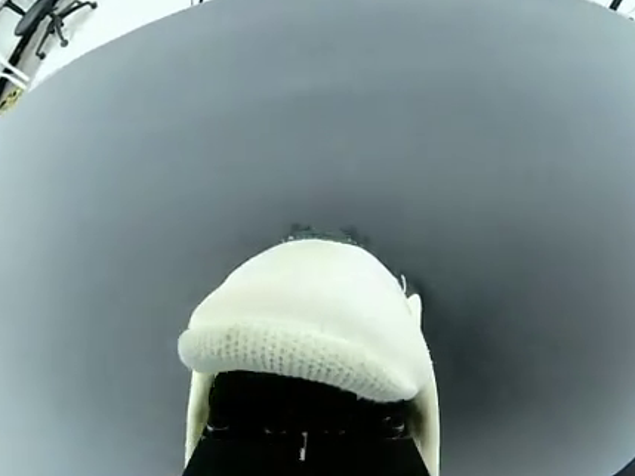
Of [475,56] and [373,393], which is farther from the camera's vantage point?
[475,56]

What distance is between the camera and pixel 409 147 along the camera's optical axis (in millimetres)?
173

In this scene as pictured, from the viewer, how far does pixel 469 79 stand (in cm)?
17.6

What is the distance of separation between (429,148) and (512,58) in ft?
0.386

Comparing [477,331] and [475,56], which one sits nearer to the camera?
[477,331]

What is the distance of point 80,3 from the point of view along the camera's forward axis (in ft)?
4.863

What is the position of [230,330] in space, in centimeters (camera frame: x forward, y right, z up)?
(6.5, -1.9, -2.0)

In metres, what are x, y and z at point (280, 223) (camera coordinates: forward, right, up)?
(0.175, -0.021, 0.008)

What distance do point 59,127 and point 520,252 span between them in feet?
1.338

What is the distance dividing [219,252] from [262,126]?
84mm

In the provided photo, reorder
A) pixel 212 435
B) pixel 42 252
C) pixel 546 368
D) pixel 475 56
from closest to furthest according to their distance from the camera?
pixel 212 435
pixel 546 368
pixel 475 56
pixel 42 252

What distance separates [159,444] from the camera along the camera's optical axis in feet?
0.516

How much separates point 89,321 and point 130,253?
0.220 ft

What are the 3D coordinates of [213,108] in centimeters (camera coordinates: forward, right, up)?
(19.7, -7.2, 9.0)

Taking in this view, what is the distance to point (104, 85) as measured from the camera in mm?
225

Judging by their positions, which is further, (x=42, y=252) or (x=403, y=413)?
(x=42, y=252)

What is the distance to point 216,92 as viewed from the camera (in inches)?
7.87

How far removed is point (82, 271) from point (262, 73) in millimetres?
202

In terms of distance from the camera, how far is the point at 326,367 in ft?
0.208

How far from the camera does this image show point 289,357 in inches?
2.48

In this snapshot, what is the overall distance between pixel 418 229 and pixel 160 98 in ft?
0.697

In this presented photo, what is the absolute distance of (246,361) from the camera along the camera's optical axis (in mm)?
64

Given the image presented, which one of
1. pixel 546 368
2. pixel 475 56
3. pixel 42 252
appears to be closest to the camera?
pixel 546 368
